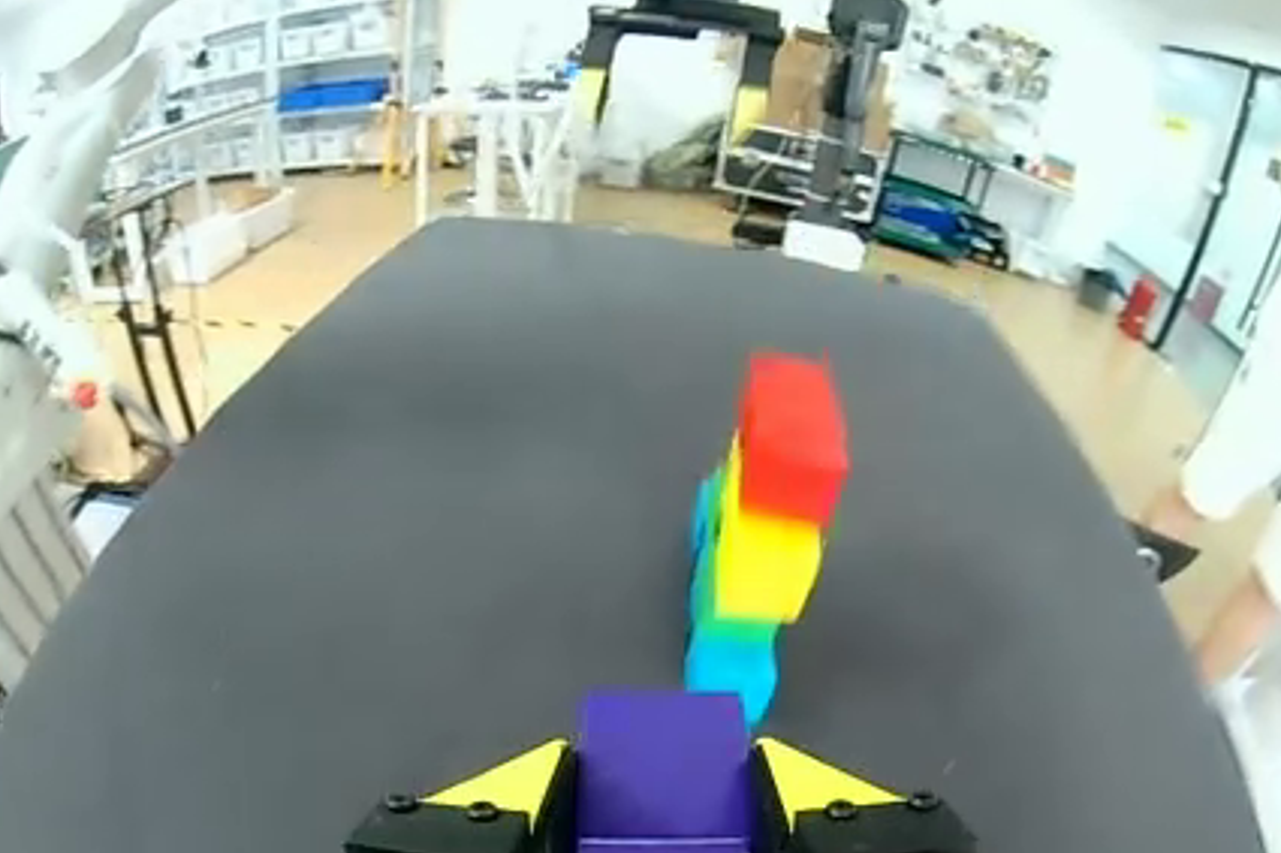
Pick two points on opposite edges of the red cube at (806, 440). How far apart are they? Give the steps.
True span: about 3.5 cm
Opposite edges: (739, 440), (845, 440)
Span in pixels = 845 - 739 = 106 px
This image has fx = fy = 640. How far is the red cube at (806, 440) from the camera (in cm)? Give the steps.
Distance = focal length * true span / span in pixels = 640 * 3.5 / 106 = 21.1 cm
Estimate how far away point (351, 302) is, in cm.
48.4
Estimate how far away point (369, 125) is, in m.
3.532
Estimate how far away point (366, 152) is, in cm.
365.8
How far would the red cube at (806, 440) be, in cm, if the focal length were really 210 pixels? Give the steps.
Distance = focal length * true span / span in pixels = 210 * 3.5 / 106 = 6.9 cm
